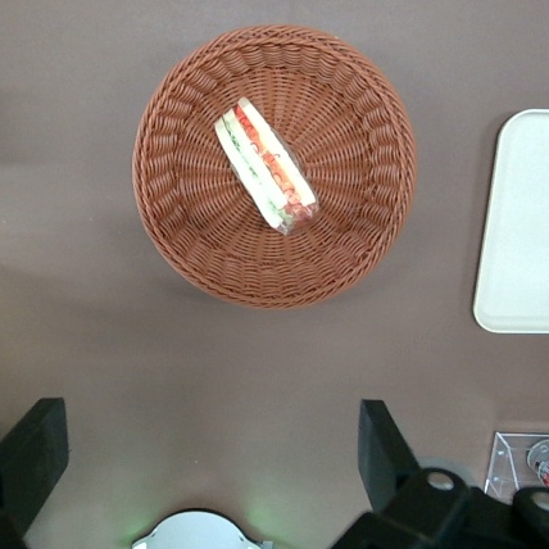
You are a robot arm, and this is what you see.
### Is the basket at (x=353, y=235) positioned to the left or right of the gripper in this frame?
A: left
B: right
B

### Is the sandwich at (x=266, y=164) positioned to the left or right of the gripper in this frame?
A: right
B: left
A

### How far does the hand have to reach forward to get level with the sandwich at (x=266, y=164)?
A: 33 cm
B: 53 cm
A

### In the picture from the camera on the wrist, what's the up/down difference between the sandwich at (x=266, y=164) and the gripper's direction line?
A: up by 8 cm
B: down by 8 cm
A

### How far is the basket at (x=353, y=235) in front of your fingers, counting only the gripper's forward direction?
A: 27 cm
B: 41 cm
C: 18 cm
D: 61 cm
B

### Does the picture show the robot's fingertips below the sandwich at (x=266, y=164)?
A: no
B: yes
B

